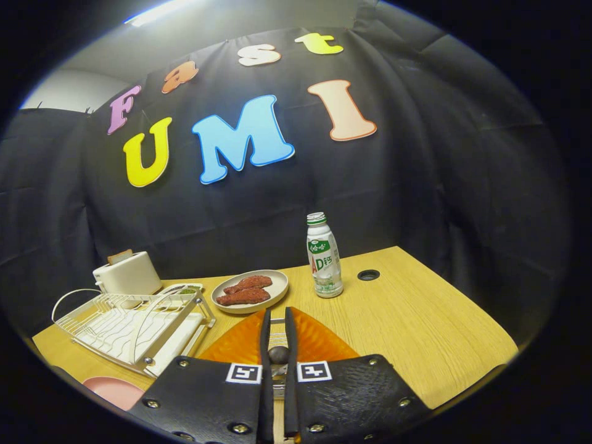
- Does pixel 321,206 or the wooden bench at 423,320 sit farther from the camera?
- Pixel 321,206
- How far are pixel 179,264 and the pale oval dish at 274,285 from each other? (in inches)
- 17.6 inches
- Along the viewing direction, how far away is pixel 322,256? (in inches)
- 15.2 inches
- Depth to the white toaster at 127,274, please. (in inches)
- 17.7 inches
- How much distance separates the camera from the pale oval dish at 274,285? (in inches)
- 19.8 inches
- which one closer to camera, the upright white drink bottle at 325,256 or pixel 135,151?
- The upright white drink bottle at 325,256
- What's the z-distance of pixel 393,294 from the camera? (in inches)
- 14.0 inches
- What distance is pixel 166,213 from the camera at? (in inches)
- 26.3 inches
